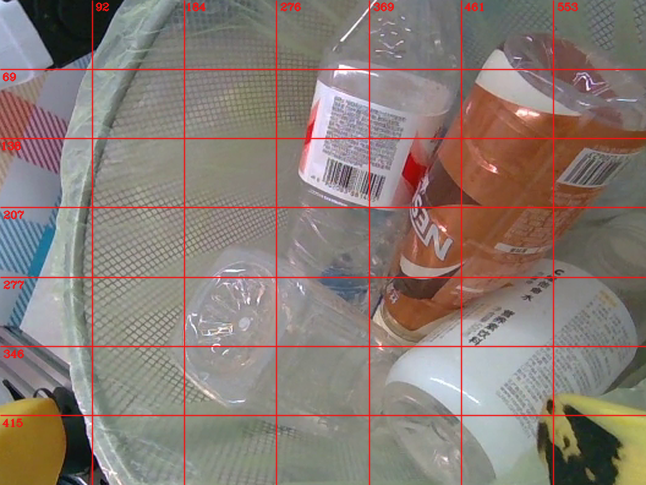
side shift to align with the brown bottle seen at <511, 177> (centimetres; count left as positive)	-7.6
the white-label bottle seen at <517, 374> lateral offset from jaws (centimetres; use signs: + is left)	-8.5
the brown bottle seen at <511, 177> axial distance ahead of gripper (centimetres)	9.3
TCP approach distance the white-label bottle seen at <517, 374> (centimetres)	7.4
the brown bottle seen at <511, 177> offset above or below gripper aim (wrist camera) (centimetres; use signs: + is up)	+1.8
